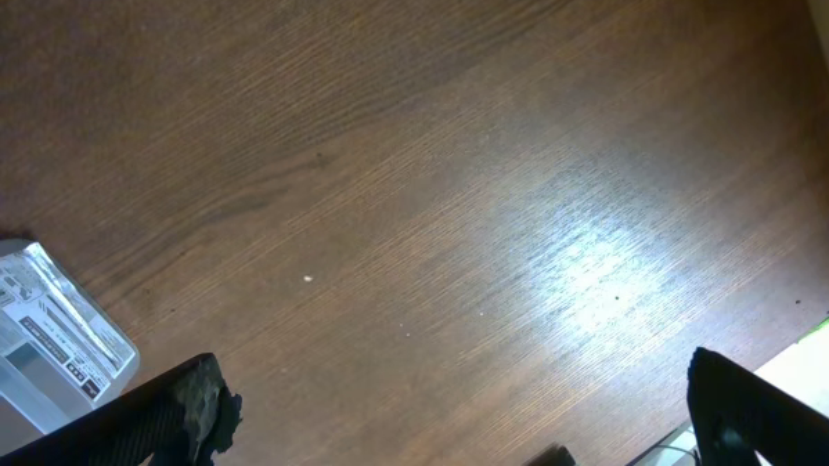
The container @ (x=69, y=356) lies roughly 9.9 inches from the fingertips.
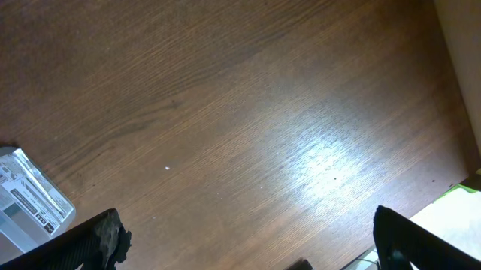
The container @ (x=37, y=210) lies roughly 9.9 inches from the fingertips.
